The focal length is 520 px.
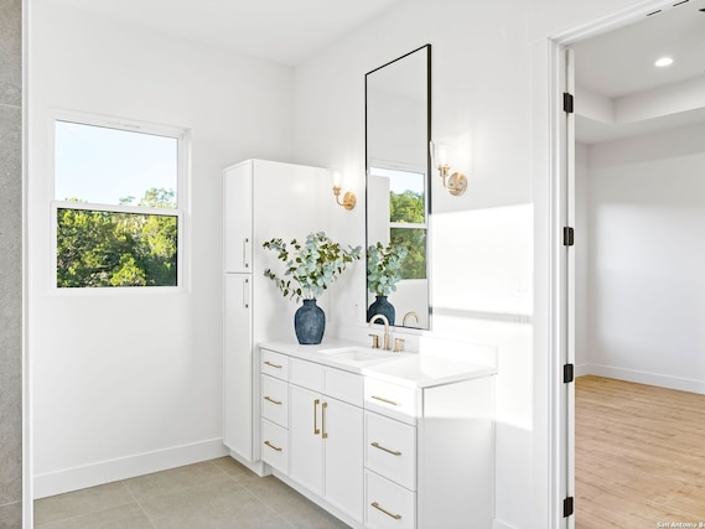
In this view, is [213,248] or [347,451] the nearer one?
[347,451]

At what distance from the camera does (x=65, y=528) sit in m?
2.76

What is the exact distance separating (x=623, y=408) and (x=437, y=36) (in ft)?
12.5

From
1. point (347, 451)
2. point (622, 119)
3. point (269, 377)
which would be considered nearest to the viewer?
point (347, 451)

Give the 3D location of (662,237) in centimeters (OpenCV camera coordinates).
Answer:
(334, -29, 554)

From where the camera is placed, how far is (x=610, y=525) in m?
2.63

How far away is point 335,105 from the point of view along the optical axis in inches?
146

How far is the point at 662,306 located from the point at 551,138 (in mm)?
4154

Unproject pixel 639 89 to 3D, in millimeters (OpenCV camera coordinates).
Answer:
(2768, -1681, 4953)

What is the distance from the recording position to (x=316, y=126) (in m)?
3.89

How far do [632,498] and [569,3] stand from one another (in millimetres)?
2648

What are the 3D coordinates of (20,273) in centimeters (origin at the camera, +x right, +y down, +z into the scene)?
(-76, 2, 121)

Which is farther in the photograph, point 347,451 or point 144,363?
point 144,363

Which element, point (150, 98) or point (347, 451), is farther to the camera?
point (150, 98)

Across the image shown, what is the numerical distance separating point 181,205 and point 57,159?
0.79 meters

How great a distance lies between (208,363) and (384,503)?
186cm

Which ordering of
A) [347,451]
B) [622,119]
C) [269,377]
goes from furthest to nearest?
[622,119], [269,377], [347,451]

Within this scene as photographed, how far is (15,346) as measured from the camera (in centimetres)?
120

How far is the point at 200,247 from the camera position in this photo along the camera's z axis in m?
3.71

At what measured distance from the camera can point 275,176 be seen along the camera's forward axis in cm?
347

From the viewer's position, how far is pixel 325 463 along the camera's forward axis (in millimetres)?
2776

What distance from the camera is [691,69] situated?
14.4ft

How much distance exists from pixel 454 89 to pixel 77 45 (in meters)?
2.34
